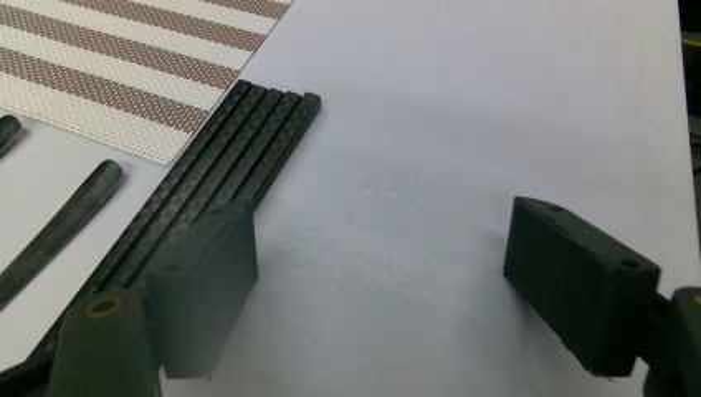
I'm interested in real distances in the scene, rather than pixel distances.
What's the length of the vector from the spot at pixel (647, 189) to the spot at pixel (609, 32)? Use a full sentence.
Measured in 3D, the distance from the spot at pixel (647, 189) to the spot at pixel (609, 32) is 80 mm.
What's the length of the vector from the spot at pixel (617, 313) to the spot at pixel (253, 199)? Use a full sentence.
Measured in 3D, the distance from the spot at pixel (617, 313) to the spot at pixel (253, 199) is 92 mm.
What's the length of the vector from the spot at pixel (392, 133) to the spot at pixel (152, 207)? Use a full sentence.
Measured in 3D, the distance from the spot at pixel (392, 133) to the spot at pixel (152, 207) is 82 mm.
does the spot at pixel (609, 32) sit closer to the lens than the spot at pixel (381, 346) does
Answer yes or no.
No.
